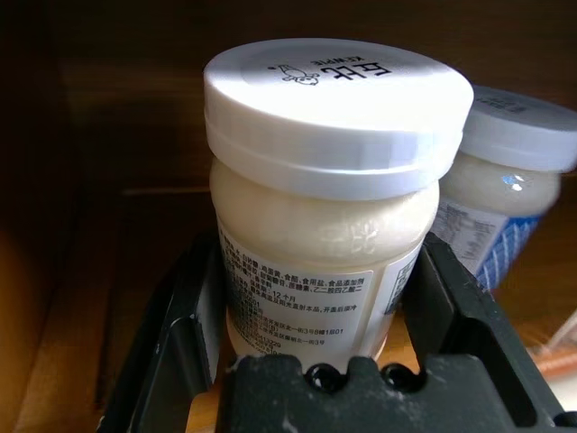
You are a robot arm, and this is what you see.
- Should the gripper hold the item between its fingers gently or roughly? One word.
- Gently
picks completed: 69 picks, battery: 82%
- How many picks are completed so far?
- 69 picks
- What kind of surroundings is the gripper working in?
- It's inside a brown wooden cabinet or shelf compartment.
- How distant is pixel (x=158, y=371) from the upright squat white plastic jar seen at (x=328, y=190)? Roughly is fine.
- 4 centimeters
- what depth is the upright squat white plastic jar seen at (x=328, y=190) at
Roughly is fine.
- 6 centimeters
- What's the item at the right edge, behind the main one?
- It's a jar with a white lid and a blue and white label.
